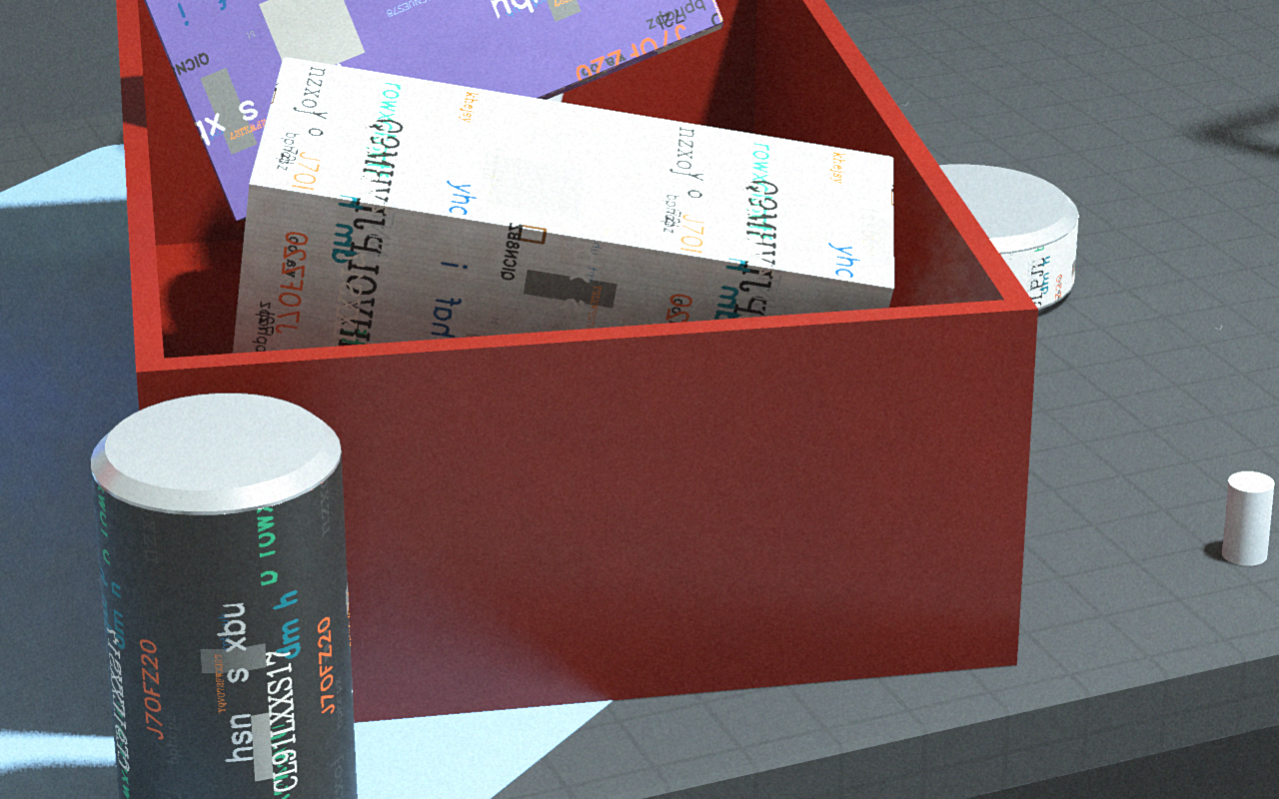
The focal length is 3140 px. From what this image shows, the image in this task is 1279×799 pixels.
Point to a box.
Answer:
(537, 218)

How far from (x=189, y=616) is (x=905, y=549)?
233 mm

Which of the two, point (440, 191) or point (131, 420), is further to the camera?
point (440, 191)

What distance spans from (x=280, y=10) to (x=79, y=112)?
21.97 inches

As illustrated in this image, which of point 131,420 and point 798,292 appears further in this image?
point 798,292

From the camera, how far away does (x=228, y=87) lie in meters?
1.034

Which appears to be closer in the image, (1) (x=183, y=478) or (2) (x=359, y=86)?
(1) (x=183, y=478)

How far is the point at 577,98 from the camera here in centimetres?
126.0

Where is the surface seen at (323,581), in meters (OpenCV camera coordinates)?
(-0.084, 0.048, 0.831)

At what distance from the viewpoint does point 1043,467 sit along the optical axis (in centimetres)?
108.7

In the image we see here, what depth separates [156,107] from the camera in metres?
1.233

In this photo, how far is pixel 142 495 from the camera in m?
0.808

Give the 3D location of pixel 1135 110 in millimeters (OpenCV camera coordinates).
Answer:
(222, -130, 1405)

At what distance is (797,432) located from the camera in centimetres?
91.8

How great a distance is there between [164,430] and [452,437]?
0.097 m

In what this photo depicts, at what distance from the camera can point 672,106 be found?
1269mm

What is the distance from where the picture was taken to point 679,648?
943 millimetres

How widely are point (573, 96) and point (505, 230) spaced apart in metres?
0.351
